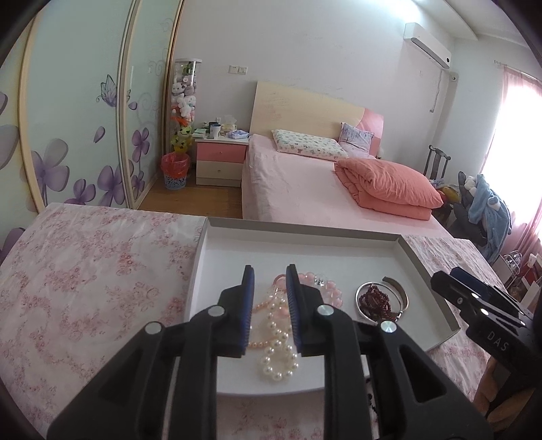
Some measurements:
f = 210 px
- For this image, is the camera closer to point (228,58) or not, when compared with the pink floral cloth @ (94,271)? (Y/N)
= N
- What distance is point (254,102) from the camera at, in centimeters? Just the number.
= 170.7
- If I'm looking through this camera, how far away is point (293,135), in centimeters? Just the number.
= 175.8
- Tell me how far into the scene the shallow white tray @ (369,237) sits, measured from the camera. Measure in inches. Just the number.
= 12.2
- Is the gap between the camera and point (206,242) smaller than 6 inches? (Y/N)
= N
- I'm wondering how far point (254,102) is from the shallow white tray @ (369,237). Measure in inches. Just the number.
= 71.8
